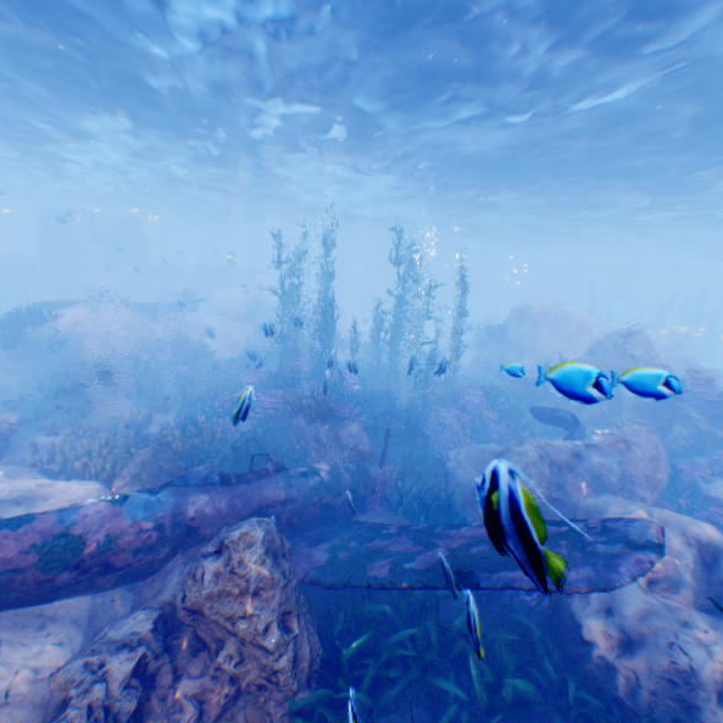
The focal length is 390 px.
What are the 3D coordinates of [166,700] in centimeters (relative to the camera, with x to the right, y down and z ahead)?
(-226, 393, 437)

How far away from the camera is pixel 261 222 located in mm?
49860

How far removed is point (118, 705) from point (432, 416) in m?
14.0

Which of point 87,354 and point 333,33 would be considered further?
point 87,354

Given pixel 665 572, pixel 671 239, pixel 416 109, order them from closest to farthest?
pixel 665 572 < pixel 416 109 < pixel 671 239

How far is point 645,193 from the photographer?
25326 mm

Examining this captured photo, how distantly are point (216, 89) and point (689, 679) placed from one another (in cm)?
2098

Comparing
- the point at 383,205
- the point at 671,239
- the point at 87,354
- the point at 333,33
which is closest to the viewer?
the point at 333,33

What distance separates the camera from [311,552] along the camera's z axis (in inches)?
271

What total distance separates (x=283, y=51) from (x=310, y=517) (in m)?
14.3

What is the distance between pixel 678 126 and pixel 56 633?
23.9 metres

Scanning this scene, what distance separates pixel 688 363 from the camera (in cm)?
2329

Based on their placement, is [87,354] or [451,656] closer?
[451,656]

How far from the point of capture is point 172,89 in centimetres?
1607

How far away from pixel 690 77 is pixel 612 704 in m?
17.1

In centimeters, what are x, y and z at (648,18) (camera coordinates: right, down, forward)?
(735, -878, 1042)

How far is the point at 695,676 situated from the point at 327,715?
4673mm

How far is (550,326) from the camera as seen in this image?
27.1 metres

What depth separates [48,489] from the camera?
8.07 m

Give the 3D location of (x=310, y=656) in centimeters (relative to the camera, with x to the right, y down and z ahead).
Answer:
(-67, 385, 496)

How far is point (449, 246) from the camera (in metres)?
59.5

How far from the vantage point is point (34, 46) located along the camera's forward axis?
13.7m
